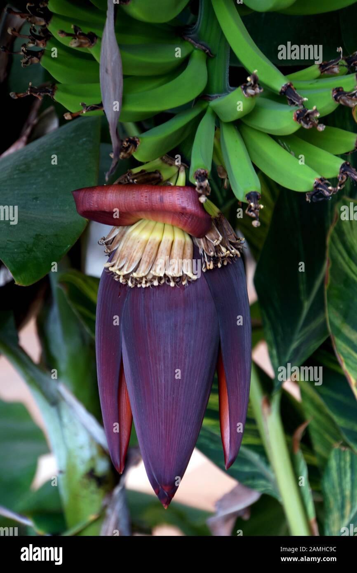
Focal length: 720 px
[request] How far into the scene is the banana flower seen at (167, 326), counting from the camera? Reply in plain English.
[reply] Seen from the camera, the banana flower seen at (167, 326) lies at a depth of 58.7 cm.
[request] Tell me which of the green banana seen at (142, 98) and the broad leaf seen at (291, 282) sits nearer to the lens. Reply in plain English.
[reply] In this photo, of the green banana seen at (142, 98) and the broad leaf seen at (291, 282), the one closer to the camera is the green banana.
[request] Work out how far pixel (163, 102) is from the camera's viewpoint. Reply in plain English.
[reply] The photo places pixel (163, 102) at a depth of 58.9 cm.
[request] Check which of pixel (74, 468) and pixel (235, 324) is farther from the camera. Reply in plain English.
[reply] Between pixel (74, 468) and pixel (235, 324), the one lying at greater depth is pixel (74, 468).
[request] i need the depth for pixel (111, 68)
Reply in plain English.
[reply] The depth of pixel (111, 68) is 50.8 cm.
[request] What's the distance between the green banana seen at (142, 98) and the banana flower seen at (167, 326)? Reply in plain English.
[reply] Taking depth into account, the green banana seen at (142, 98) and the banana flower seen at (167, 326) are 18.4 cm apart.
